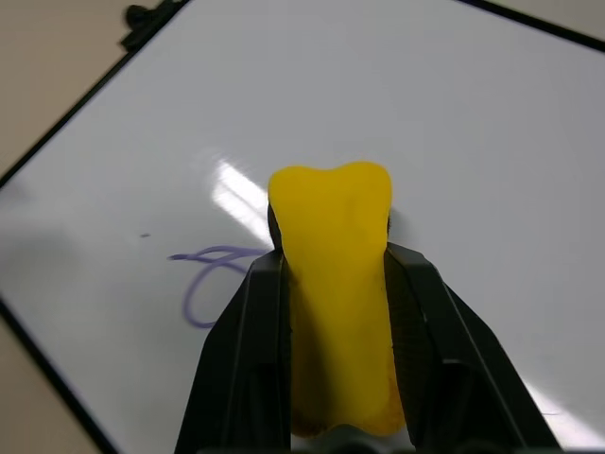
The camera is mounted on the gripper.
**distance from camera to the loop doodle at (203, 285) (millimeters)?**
125 mm.

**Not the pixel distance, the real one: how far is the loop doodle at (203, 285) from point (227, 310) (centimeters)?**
5.4 cm.

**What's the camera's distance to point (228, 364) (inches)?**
2.5 in.

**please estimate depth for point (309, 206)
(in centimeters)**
9.7 cm.

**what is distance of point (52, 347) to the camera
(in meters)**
0.124 m.

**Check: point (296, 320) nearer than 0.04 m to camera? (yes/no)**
No.

